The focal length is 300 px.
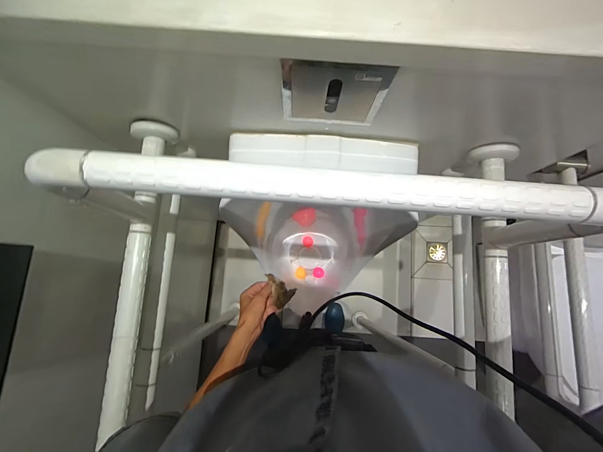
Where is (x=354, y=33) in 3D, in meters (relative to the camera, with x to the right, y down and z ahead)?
(0.049, -0.178, 0.277)

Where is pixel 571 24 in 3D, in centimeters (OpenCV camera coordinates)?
(25.0, -18.7, 27.6)

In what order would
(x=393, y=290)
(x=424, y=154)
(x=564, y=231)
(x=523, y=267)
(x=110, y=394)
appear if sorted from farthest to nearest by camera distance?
(x=393, y=290), (x=523, y=267), (x=424, y=154), (x=110, y=394), (x=564, y=231)

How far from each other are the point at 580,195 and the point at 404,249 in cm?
125.5

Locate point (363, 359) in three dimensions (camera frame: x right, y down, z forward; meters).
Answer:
(0.076, 0.164, 0.368)

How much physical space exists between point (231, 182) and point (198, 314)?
122.4 cm

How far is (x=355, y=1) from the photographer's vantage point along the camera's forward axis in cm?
29.1

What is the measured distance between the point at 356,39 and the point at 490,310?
0.44 meters

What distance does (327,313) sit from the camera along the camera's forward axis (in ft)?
4.48

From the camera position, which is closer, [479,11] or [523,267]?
[479,11]

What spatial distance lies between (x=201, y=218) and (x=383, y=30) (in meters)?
1.21

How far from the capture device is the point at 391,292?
1.44 meters

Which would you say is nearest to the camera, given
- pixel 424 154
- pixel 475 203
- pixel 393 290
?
pixel 475 203

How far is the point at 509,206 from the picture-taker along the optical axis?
0.26 m

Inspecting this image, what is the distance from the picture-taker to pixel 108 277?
0.54 m

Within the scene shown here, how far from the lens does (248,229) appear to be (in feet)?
2.49

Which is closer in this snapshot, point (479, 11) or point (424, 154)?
point (479, 11)

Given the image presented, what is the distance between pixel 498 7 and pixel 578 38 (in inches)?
3.06

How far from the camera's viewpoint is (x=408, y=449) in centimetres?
22.0

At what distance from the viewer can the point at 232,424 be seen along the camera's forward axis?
0.32 metres

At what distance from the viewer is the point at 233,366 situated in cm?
49.4

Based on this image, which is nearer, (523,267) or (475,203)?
(475,203)

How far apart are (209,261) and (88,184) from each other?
1.18 metres
